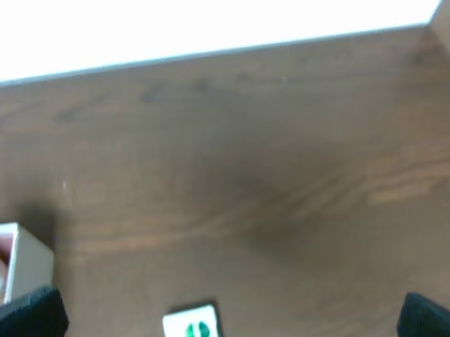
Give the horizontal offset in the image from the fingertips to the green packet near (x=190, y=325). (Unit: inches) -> 1.6 inches left
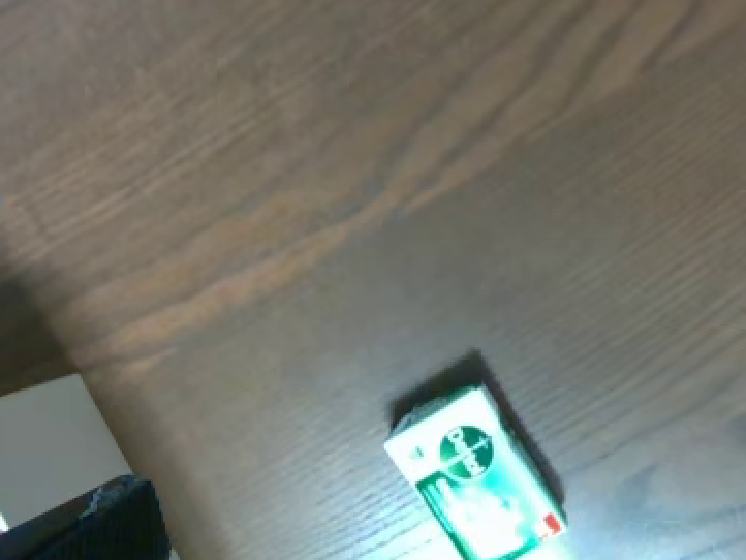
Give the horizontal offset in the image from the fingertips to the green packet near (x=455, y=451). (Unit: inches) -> 0.4 inches left
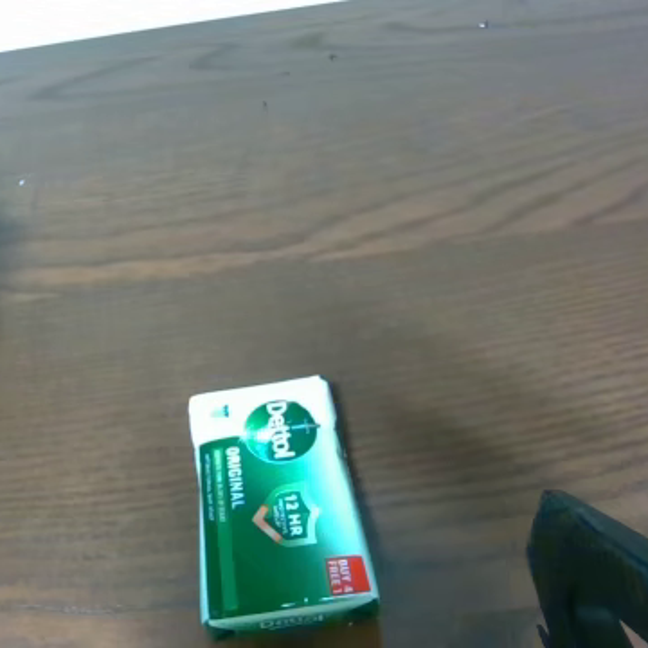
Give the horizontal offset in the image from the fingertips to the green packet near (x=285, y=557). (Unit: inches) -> 0.5 inches right
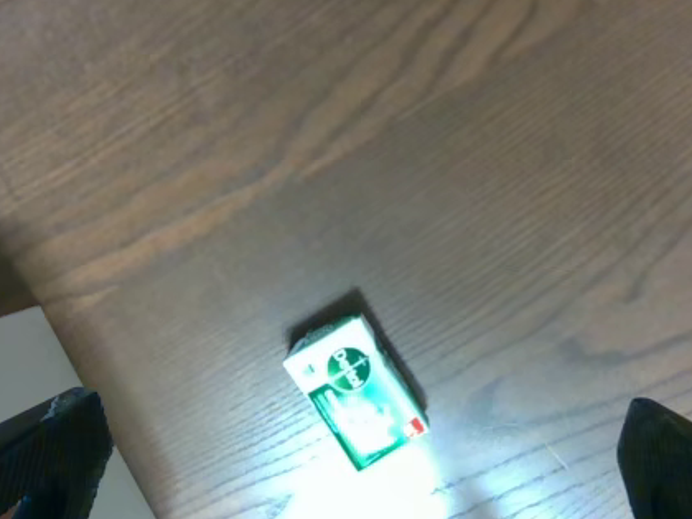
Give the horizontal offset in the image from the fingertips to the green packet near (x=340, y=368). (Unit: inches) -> 0.4 inches left
